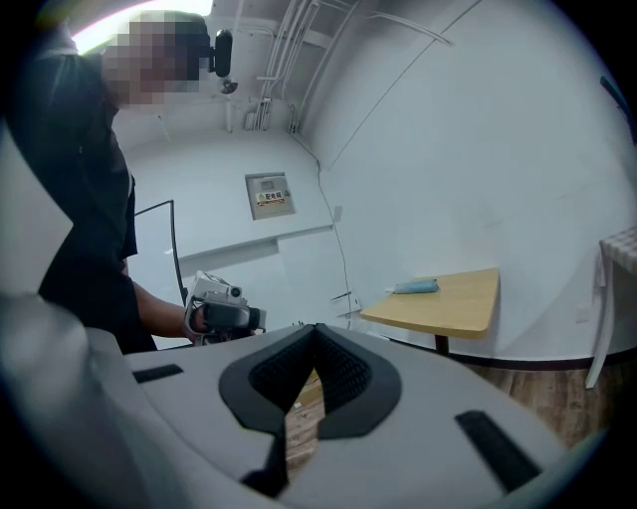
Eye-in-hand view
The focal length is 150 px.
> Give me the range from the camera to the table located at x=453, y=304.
0.48 m
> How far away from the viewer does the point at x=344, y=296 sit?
1.60 m
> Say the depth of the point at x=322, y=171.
1.77 m
